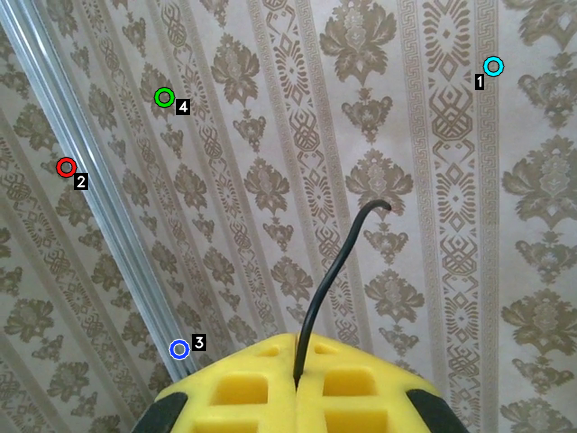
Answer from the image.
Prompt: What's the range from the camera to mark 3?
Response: It's roughly 759 millimeters from the lens.

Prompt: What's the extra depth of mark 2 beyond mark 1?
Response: Roughly 327 millimeters.

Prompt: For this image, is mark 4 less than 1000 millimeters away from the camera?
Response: yes

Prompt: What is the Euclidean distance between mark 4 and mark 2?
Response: About 258 millimeters.

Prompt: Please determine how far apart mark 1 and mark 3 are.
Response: I get 751 millimeters.

